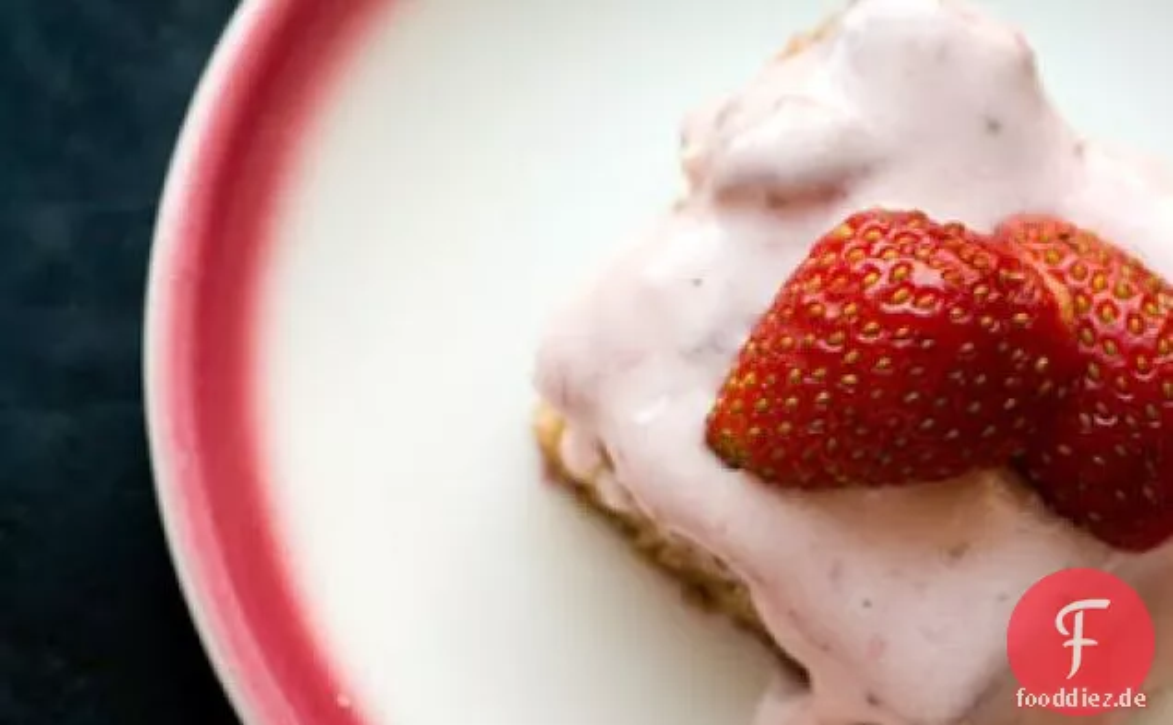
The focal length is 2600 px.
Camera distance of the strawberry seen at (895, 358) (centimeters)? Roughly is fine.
Approximately 24 cm.
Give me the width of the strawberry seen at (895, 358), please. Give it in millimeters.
Somewhere near 26 mm.
